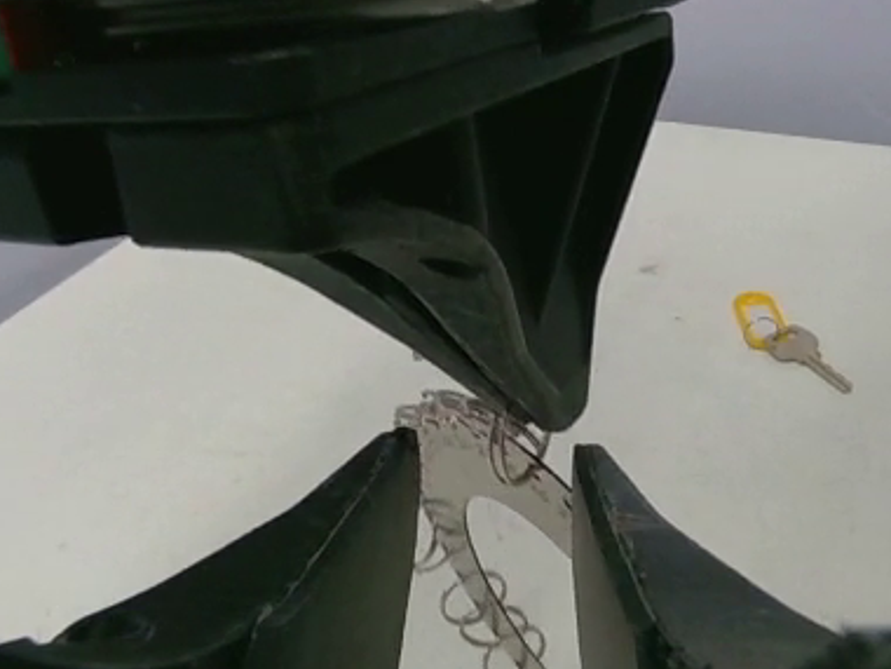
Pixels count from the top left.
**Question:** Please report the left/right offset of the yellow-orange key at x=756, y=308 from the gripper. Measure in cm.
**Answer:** 12.8 centimetres to the right

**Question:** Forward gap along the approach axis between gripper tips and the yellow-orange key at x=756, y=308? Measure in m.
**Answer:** 0.254 metres

